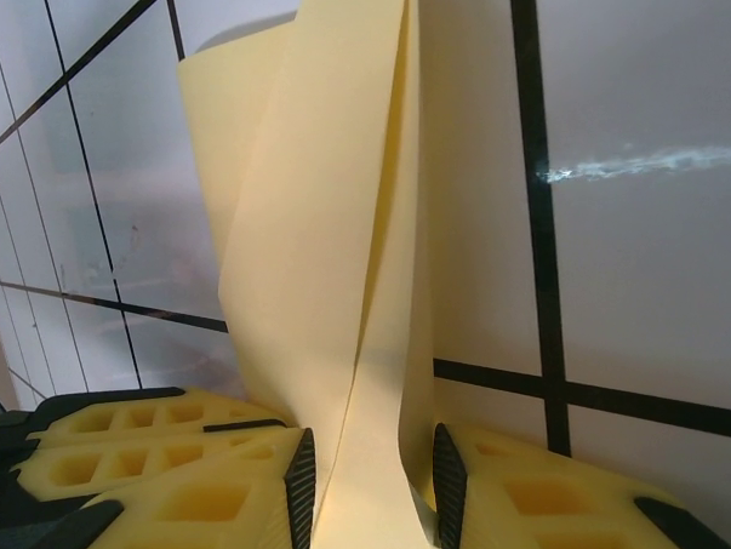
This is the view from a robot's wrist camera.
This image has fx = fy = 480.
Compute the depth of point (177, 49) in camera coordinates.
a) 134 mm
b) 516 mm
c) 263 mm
a
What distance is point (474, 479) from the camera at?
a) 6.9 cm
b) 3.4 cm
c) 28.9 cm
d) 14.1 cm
a
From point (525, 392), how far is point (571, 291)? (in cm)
2.1 cm
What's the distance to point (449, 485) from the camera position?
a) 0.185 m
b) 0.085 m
b
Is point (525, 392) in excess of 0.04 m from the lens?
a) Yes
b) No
a
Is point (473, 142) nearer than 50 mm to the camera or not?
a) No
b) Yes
a
